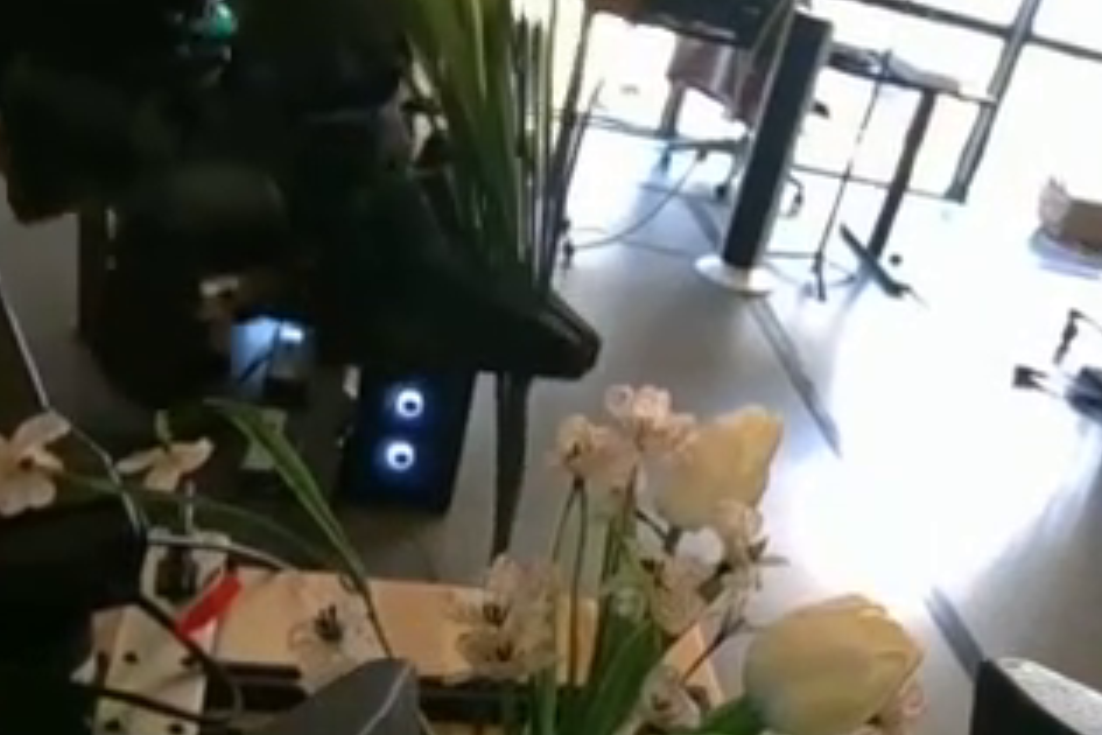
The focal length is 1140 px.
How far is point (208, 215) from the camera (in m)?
0.292
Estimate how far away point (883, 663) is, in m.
0.271
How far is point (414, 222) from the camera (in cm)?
33.1
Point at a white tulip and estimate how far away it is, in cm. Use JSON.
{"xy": [837, 656], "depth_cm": 27.5}
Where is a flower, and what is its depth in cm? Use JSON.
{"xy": [5, 484], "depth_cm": 50.3}
